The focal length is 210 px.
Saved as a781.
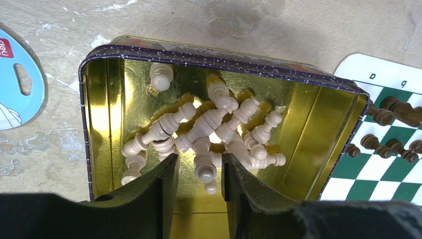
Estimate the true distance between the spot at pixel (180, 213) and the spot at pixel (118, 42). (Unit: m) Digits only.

0.174

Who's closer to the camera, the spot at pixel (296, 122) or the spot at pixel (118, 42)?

spot at pixel (118, 42)

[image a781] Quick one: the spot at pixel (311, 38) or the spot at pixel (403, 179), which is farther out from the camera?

spot at pixel (403, 179)

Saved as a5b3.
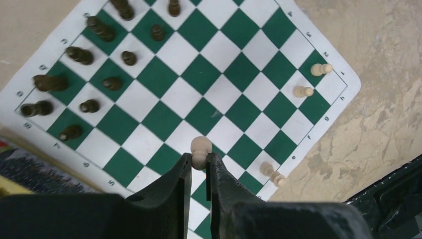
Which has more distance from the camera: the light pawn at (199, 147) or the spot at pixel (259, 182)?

spot at pixel (259, 182)

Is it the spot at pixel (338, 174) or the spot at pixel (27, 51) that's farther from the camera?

spot at pixel (338, 174)

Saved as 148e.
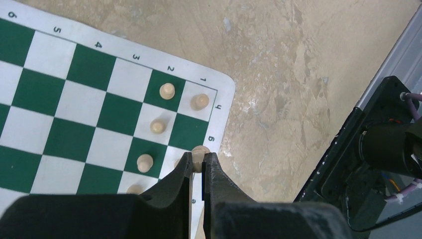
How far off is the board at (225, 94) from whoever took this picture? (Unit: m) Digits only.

0.247

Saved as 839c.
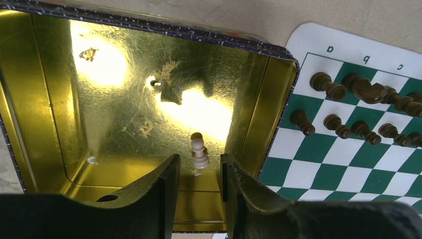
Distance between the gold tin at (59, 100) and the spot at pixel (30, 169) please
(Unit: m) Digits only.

0.055

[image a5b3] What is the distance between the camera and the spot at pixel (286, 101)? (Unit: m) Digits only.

0.288

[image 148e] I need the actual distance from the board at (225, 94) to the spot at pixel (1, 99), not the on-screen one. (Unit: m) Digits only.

0.213

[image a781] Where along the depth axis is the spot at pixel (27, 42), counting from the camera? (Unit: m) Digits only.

0.136

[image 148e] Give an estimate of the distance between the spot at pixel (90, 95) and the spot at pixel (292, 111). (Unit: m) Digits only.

0.232

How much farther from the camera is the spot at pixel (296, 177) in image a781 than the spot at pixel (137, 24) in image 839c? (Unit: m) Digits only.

0.094

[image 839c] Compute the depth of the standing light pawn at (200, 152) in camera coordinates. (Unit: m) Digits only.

0.200

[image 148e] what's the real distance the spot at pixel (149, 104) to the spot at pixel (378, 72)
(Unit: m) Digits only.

0.322

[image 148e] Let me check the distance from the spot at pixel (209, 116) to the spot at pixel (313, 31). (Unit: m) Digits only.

0.180

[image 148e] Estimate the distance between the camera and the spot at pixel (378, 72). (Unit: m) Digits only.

0.308

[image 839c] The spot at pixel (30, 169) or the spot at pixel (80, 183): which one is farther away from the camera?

spot at pixel (80, 183)

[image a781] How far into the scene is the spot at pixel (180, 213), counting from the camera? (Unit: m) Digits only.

0.225

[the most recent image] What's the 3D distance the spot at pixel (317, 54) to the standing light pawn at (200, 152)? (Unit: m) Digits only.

0.133

